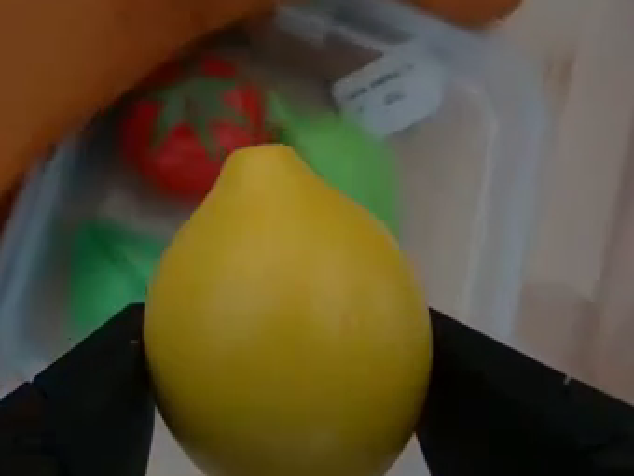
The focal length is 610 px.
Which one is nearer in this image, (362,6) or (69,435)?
(69,435)

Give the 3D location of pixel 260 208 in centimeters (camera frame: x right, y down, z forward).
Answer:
(-0.8, -0.4, 8.6)

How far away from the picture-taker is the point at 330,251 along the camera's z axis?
84 millimetres

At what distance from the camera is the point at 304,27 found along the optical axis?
264 millimetres

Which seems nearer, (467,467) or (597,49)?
(467,467)

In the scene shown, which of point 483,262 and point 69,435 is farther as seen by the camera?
point 483,262

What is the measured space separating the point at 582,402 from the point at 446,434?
0.073ft

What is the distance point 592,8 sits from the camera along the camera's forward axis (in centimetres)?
36.4

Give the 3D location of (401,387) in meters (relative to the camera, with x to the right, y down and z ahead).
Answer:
(0.011, 0.020, 0.085)

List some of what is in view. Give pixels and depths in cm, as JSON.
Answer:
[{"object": "yellow lemon", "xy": [288, 340], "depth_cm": 7.9}]

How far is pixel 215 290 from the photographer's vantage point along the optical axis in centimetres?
8.2

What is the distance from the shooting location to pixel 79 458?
2.41 inches

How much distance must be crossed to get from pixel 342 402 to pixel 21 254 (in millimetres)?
124

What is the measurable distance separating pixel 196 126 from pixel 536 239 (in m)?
0.193

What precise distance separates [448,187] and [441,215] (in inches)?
0.59

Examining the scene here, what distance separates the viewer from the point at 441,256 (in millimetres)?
301

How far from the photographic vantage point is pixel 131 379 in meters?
0.080

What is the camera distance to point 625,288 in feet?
1.116
